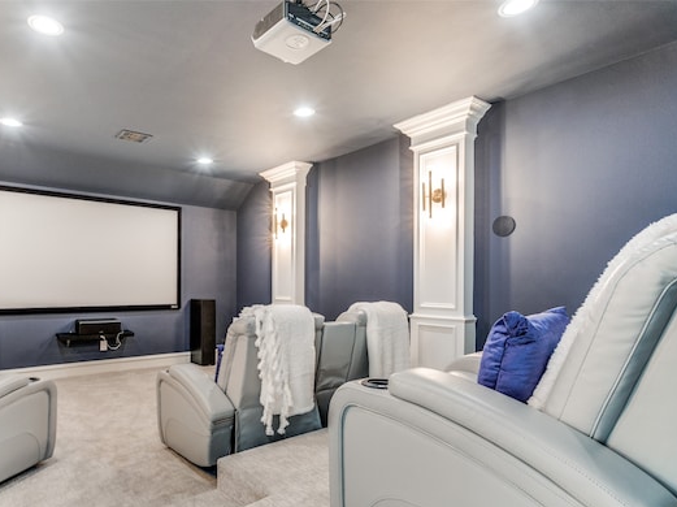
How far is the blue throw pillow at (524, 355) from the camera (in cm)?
118.9
